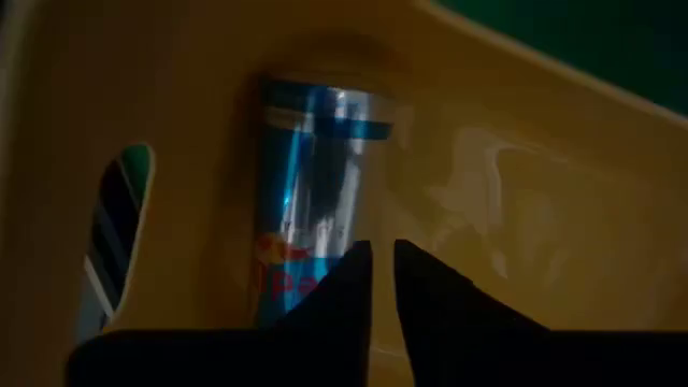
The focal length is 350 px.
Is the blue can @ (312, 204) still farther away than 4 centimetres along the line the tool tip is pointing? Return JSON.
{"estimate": false}
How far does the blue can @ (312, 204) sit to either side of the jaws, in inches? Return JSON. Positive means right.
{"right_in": -0.9}
